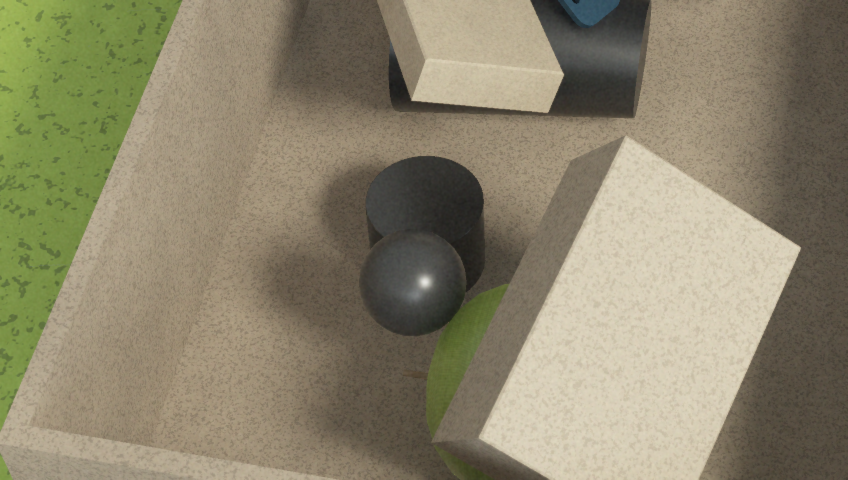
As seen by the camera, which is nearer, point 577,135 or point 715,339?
point 715,339

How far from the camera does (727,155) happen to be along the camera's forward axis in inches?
29.86

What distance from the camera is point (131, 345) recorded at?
641mm

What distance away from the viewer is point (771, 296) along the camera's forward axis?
579 millimetres

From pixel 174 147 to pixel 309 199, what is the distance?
108 mm

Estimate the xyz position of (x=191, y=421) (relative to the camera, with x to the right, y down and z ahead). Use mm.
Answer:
(-93, 73, 687)

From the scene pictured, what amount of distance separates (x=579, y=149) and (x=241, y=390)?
189 millimetres

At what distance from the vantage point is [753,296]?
0.577 meters

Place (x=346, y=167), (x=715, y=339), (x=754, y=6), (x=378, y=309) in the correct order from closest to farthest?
(x=715, y=339) → (x=378, y=309) → (x=346, y=167) → (x=754, y=6)

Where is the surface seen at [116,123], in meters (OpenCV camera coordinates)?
(-0.142, -0.054, 0.789)

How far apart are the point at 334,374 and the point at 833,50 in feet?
0.931

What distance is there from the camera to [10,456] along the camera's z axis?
554 mm

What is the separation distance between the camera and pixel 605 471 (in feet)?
1.802

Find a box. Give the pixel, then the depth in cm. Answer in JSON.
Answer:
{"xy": [619, 328], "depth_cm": 55.8}

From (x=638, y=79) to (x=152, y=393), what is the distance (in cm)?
24.5

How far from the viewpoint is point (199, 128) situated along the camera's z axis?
68.4cm

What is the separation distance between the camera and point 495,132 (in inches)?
30.41
